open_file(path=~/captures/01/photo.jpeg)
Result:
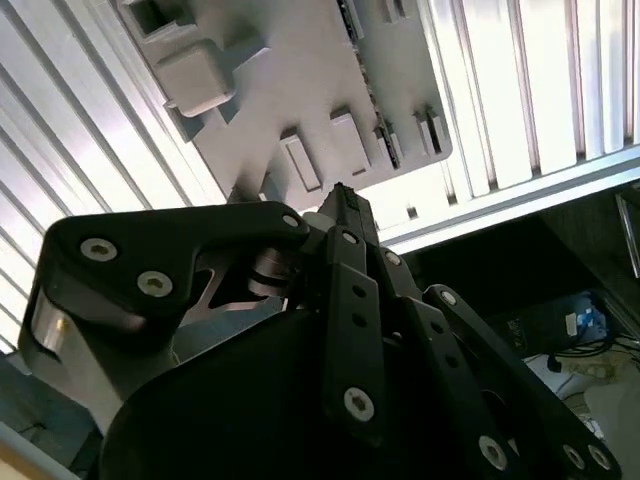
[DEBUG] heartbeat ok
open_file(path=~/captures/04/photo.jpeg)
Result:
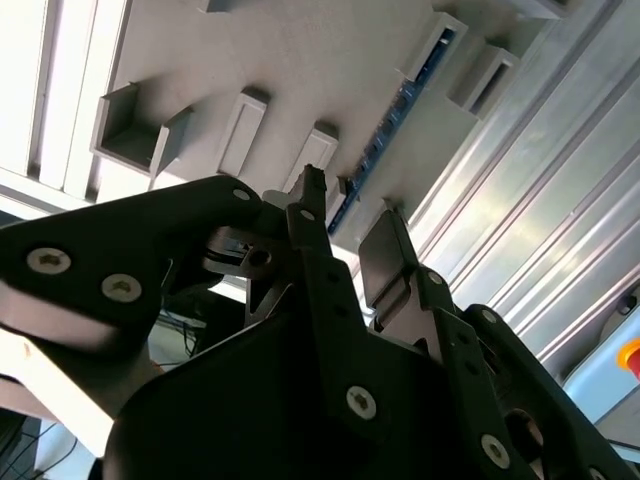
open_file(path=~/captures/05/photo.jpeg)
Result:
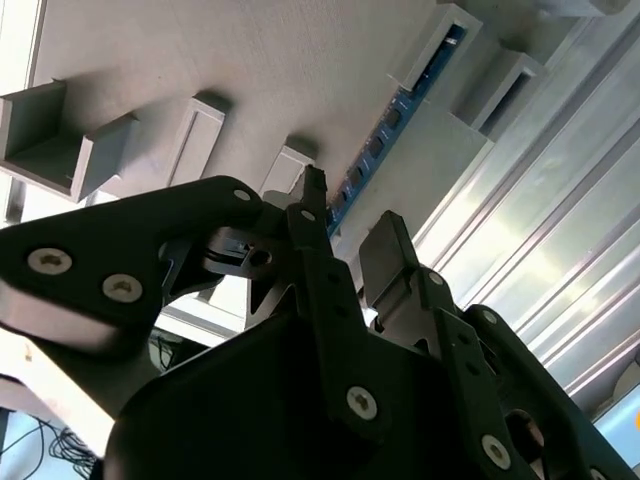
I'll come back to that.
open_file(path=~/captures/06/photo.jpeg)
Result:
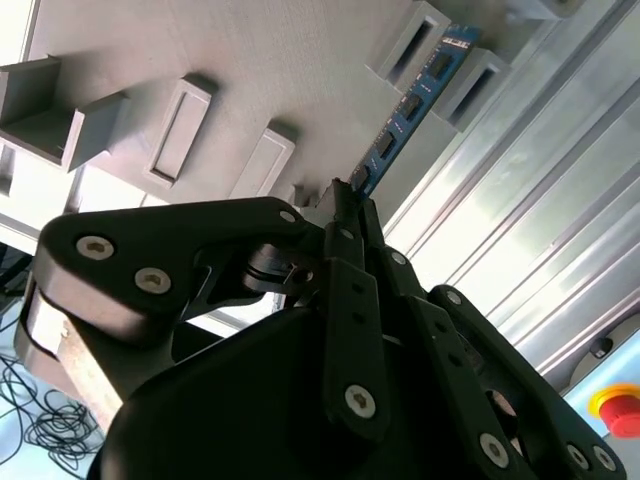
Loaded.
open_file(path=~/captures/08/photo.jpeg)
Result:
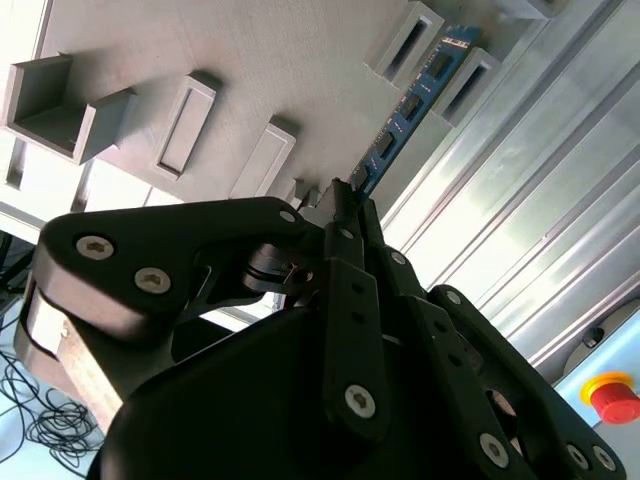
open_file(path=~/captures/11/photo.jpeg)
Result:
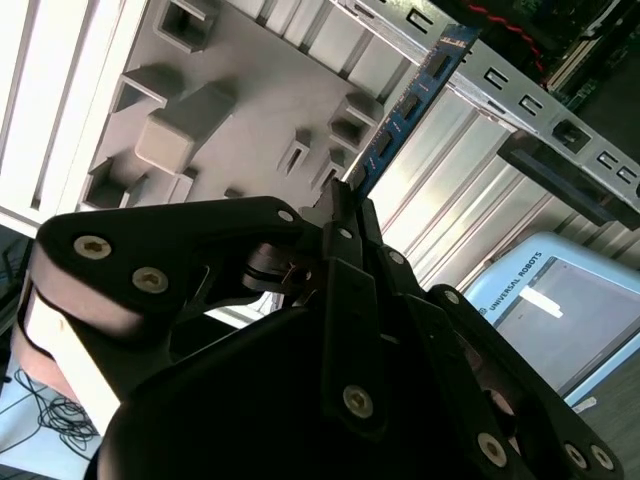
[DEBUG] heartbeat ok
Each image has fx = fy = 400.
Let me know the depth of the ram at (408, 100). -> approx. 15.3 cm
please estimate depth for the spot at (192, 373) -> approx. 6.5 cm
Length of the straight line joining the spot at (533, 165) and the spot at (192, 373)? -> approx. 23.0 cm
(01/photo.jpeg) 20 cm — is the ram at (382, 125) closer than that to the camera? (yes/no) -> no
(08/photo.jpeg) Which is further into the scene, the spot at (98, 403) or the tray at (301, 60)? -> the tray at (301, 60)
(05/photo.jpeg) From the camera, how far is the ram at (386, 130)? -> approx. 18.2 cm
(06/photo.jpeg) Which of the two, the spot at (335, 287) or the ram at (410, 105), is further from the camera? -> the ram at (410, 105)
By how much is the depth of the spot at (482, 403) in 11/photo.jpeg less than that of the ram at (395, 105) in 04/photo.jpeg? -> 15.4 cm
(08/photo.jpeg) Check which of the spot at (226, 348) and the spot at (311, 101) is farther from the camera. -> the spot at (311, 101)
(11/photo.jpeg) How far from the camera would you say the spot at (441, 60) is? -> approx. 14.4 cm
